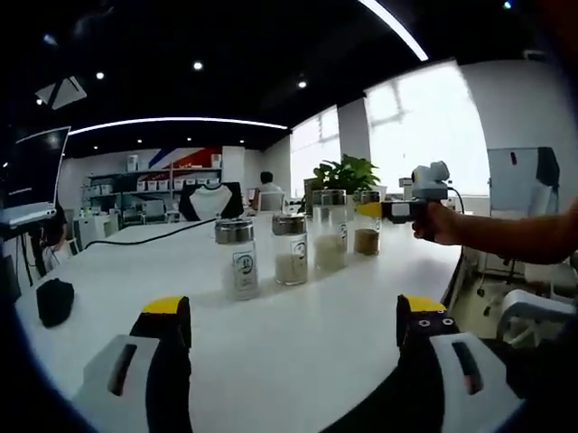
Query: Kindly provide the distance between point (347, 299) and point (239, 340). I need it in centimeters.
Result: 12.3 cm
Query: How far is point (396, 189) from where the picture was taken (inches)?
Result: 90.8 in
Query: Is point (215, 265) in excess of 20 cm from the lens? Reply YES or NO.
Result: YES
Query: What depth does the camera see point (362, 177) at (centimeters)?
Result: 96.5 cm
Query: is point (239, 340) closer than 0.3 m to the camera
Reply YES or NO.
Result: YES
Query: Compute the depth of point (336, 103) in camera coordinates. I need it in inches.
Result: 118.9 in
